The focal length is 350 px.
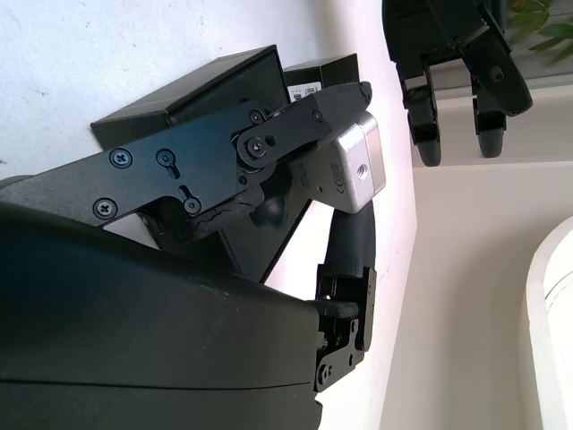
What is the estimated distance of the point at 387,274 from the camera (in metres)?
0.612

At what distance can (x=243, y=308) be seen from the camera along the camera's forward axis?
74 mm

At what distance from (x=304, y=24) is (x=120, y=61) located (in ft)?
0.629

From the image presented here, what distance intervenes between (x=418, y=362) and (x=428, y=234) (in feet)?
1.429

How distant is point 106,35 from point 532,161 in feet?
4.703

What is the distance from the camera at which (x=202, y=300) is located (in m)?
0.066

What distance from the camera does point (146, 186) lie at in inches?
2.97

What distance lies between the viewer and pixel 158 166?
77 millimetres

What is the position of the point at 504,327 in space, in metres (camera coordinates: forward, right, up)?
(0.868, 0.523, -0.279)

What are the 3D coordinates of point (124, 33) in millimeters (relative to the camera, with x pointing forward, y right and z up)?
(139, -68, 72)

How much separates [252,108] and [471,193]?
1.285 m

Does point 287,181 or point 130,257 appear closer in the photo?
point 130,257

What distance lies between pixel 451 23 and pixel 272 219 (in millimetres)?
171

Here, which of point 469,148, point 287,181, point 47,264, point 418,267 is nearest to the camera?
point 47,264

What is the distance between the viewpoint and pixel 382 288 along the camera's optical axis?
23.08 inches

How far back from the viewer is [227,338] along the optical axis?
0.071m

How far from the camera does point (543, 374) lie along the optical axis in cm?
60.3

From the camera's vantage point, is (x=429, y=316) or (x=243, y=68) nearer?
(x=243, y=68)

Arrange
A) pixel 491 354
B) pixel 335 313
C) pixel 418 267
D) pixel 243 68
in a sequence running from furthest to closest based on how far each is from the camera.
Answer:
pixel 418 267 → pixel 491 354 → pixel 243 68 → pixel 335 313

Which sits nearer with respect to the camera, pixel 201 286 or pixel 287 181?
pixel 201 286

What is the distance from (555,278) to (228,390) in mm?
872

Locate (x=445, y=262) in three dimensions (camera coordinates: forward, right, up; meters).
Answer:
(1.061, 0.457, -0.142)

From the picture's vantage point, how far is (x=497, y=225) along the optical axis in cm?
108.7
